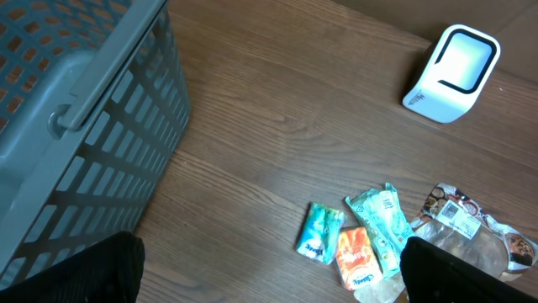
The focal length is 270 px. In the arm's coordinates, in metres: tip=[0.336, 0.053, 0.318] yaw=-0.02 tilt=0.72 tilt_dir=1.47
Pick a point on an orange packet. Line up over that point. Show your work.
Orange packet: pixel (361, 273)
Spot straight below the gripper: (254, 230)
Gap right in the image ≈ 0.148 m
Gap up in the image ≈ -0.056 m
Image right, in the arm's axes = (cos(yaw), sin(yaw)) = (cos(-0.02), sin(-0.02)) = (1.000, -0.020)
Image up, in the arm's axes = (-sin(yaw), cos(yaw)) = (0.020, 1.000)
Move = gap right × image right + gap up × image up = 0.148 × (1.000, -0.020) + (-0.056) × (0.020, 1.000) = (0.147, -0.059) m
New position = tip + move = (0.336, 0.053) + (0.147, -0.059) = (0.483, -0.006) m
Distance to move = √(0.147² + (-0.059)²) = 0.158 m
Lined up already (within 0.02 m)? 0.158 ≥ 0.02, so no
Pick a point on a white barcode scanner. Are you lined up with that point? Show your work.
White barcode scanner: pixel (441, 97)
Spot straight below the gripper: (254, 230)
Gap right in the image ≈ 0.279 m
Gap up in the image ≈ 0.197 m
Image right, in the arm's axes = (cos(yaw), sin(yaw)) = (cos(-0.02), sin(-0.02)) = (1.000, -0.020)
Image up, in the arm's axes = (-sin(yaw), cos(yaw)) = (0.020, 1.000)
Move = gap right × image right + gap up × image up = 0.279 × (1.000, -0.020) + 0.197 × (0.020, 1.000) = (0.283, 0.191) m
New position = tip + move = (0.336, 0.053) + (0.283, 0.191) = (0.619, 0.244) m
Distance to move = √(0.283² + 0.191²) = 0.341 m
Lined up (within 0.02 m)? 0.341 ≥ 0.02, so no
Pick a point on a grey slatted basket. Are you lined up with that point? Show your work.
Grey slatted basket: pixel (96, 104)
Spot straight below the gripper: (254, 230)
Gap right in the image ≈ -0.100 m
Gap up in the image ≈ 0.077 m
Image right, in the arm's axes = (cos(yaw), sin(yaw)) = (cos(-0.02), sin(-0.02)) = (1.000, -0.020)
Image up, in the arm's axes = (-sin(yaw), cos(yaw)) = (0.020, 1.000)
Move = gap right × image right + gap up × image up = -0.100 × (1.000, -0.020) + 0.077 × (0.020, 1.000) = (-0.098, 0.079) m
New position = tip + move = (0.336, 0.053) + (-0.098, 0.079) = (0.238, 0.132) m
Distance to move = √((-0.098)² + 0.079²) = 0.126 m
Lined up (within 0.02 m)? 0.126 ≥ 0.02, so no
